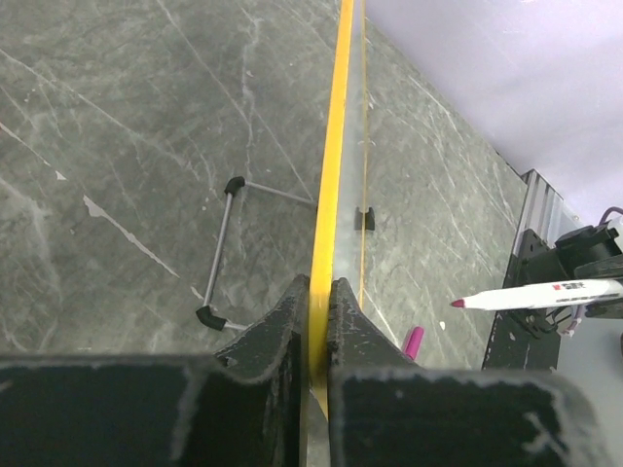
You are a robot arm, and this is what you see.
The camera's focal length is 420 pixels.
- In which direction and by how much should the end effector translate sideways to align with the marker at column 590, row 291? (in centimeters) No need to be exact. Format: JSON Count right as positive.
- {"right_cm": 11}
